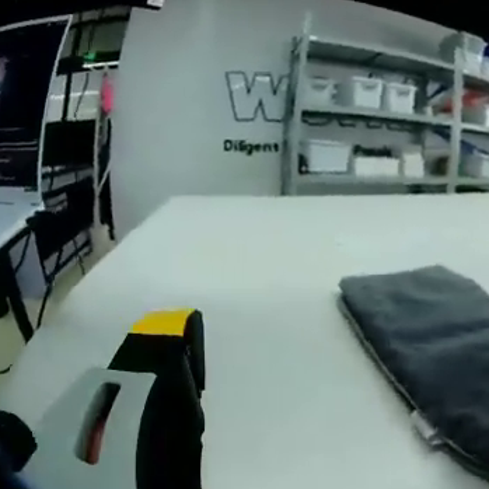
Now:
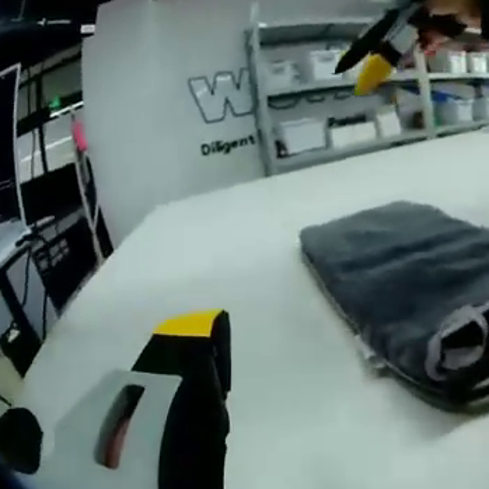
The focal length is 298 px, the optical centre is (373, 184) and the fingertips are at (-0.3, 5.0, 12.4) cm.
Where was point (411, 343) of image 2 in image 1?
[488, 433]
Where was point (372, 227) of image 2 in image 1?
[419, 293]
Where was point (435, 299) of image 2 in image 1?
out of view
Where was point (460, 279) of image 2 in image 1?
out of view
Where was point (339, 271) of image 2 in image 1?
[392, 337]
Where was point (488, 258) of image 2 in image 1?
out of view
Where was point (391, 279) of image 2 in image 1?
[448, 359]
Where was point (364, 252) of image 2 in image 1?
[416, 322]
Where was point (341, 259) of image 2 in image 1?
[392, 324]
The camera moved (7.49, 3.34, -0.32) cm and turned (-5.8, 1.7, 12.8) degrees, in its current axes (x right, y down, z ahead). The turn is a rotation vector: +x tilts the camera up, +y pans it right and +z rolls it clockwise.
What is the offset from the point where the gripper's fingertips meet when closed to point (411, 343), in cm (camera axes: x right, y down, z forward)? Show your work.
In image 1: (488, 433)
Lens distortion: too large to triangulate
Depth ~ 14.3 cm
Right of the camera ~ 2.1 cm
Down from the camera ~ 8.6 cm
From the fingertips = (right, down, depth) - fingertips = (2.1, 8.6, 14.3) - (-0.3, 5.0, 12.4) = (2.4, 3.6, 1.9) cm
Between the fingers? no
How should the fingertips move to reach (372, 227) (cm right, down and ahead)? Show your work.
In image 1: (419, 293)
Lens distortion: too large to triangulate
Depth ~ 37.7 cm
Right of the camera = (x - centre x) * depth / focal length = (372 - 373) * 37.7 / 298 = -0.1 cm
Down from the camera = (y - centre y) * depth / focal length = (227 - 184) * 37.7 / 298 = 5.4 cm
From the fingertips = (right, down, depth) - fingertips = (-0.1, 5.4, 37.7) - (-0.3, 5.0, 12.4) = (0.2, 0.4, 25.3) cm
Between the fingers? no
